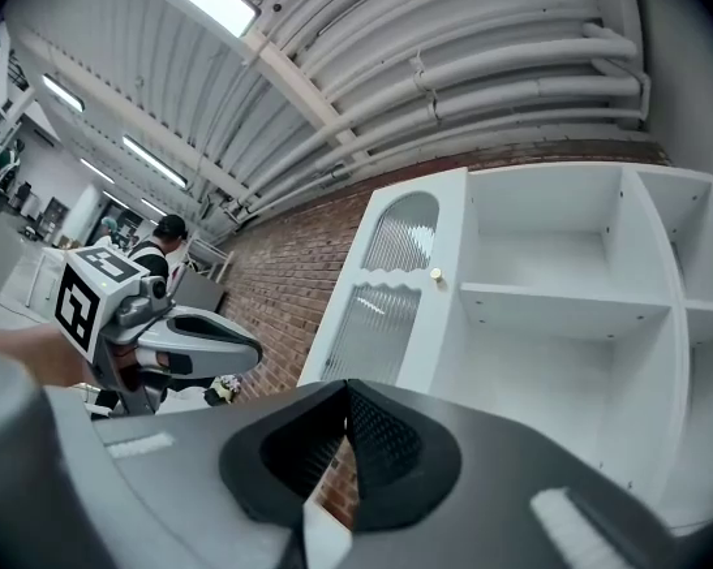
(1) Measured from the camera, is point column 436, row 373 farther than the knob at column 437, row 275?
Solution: no
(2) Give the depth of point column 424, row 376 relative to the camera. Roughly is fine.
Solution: about 29 centimeters
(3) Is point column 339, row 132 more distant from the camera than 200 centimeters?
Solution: no
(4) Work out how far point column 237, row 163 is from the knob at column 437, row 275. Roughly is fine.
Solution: about 291 centimeters
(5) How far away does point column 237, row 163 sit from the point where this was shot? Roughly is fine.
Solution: about 212 centimeters
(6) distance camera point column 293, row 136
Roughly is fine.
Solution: about 157 centimeters
